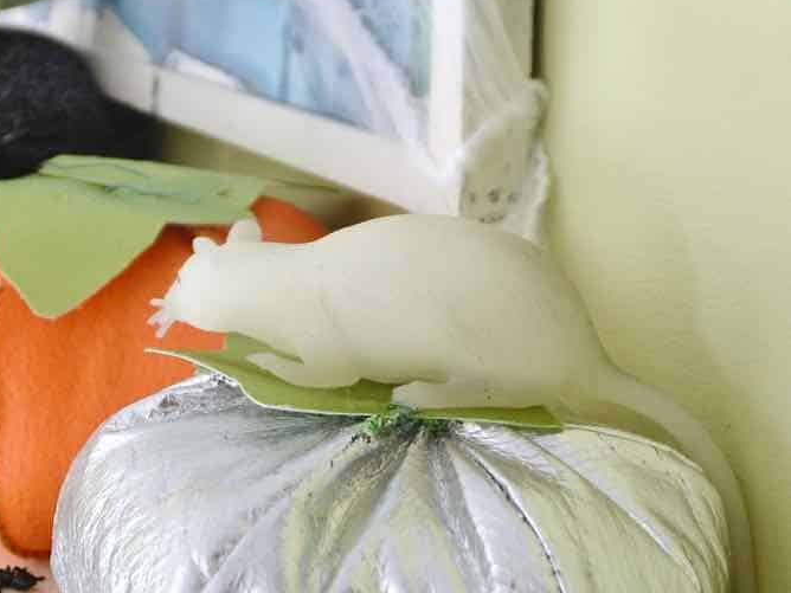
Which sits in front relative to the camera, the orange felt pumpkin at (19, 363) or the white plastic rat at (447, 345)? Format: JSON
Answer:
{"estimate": "white plastic rat"}
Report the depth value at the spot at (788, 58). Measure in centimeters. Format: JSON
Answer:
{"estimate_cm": 72.0}
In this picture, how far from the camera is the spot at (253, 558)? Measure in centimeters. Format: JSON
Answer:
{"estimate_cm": 65.9}
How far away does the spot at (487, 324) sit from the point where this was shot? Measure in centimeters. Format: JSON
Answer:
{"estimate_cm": 69.7}
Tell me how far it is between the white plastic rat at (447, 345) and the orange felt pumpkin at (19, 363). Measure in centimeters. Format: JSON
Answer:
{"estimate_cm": 16.8}
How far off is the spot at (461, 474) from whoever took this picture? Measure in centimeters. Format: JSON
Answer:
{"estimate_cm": 67.8}
